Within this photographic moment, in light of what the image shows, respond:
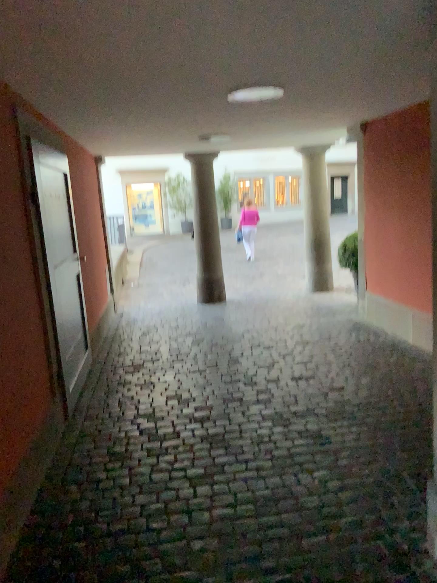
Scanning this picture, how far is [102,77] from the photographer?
109 inches

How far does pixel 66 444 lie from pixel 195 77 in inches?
90.9

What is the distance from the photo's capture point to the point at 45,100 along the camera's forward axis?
319 centimetres

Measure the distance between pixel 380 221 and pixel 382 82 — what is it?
5.23 feet

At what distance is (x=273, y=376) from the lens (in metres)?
3.70

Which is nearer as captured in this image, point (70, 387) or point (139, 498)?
point (139, 498)

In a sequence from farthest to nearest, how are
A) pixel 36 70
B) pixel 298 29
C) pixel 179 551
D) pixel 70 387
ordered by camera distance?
pixel 70 387, pixel 36 70, pixel 298 29, pixel 179 551

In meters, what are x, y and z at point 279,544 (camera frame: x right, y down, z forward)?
(0.24, 1.01, 1.89)

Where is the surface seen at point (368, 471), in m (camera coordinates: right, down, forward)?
(0.74, 0.91, 2.37)

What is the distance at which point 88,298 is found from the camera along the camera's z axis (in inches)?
194

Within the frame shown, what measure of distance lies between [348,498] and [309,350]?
6.90 ft

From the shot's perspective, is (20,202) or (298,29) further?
(20,202)

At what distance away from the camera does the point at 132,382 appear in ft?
12.4

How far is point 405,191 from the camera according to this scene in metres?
4.44

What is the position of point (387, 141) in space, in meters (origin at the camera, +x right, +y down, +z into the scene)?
(1.59, -1.35, 4.53)

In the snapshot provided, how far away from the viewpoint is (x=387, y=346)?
4.20 m

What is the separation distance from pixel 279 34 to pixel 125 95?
1502mm

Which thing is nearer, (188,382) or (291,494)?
(291,494)

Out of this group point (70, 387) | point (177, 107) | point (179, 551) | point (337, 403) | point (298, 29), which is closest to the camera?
point (179, 551)

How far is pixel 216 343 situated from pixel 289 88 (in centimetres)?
234

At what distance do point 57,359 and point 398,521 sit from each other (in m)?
2.11

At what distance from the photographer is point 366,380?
348 centimetres

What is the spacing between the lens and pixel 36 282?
8.81 feet
